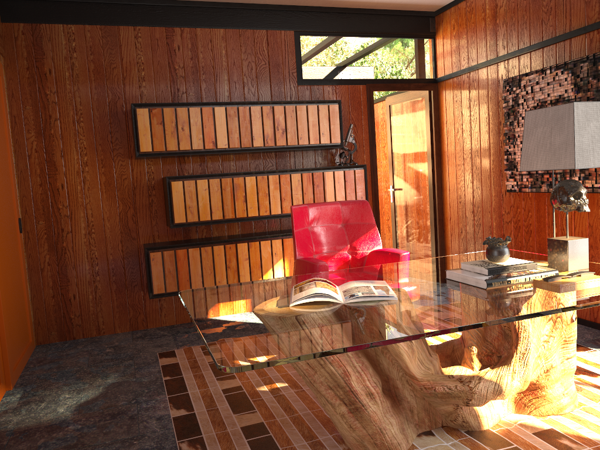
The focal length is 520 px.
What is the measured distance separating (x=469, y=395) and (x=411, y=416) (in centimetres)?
27

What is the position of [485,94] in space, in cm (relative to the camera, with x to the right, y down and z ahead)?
(153, -108, 429)

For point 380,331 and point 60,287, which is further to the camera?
point 60,287

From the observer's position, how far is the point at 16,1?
3.74 m

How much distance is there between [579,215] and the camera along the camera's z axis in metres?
3.52

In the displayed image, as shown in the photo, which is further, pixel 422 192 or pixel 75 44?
pixel 422 192

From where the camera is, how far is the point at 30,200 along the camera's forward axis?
386 cm

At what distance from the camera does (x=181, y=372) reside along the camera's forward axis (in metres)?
3.15

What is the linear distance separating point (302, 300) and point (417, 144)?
3.53 meters

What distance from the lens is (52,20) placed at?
12.5ft

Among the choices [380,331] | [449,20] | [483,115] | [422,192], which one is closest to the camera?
[380,331]

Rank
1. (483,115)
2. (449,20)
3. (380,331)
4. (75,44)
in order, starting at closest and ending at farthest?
(380,331)
(75,44)
(483,115)
(449,20)

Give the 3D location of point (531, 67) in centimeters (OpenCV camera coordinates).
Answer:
(169, -115, 380)

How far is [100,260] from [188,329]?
87 cm

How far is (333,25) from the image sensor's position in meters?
4.52

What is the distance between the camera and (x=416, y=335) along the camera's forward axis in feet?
5.19

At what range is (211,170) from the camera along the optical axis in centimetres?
427

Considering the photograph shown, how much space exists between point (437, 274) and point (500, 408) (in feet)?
2.12

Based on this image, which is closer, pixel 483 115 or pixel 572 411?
pixel 572 411

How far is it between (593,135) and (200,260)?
9.13 ft

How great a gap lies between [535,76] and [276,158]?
81.9 inches

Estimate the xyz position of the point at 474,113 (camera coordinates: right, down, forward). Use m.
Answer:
(1.49, -0.95, 4.45)

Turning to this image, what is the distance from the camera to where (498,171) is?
166 inches
